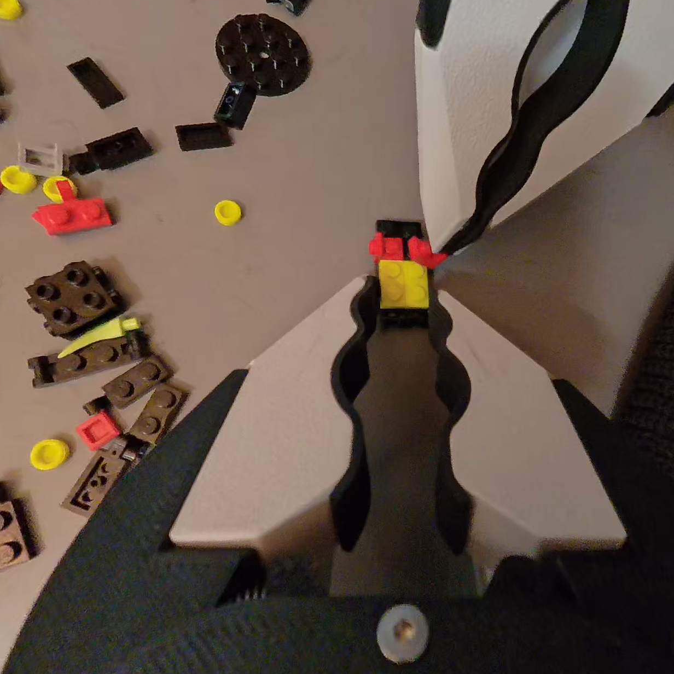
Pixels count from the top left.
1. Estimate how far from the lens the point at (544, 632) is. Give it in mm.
47
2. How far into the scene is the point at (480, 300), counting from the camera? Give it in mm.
156
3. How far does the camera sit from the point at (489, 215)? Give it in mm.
118
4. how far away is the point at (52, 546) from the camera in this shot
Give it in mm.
132
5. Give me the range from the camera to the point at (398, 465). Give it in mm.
142
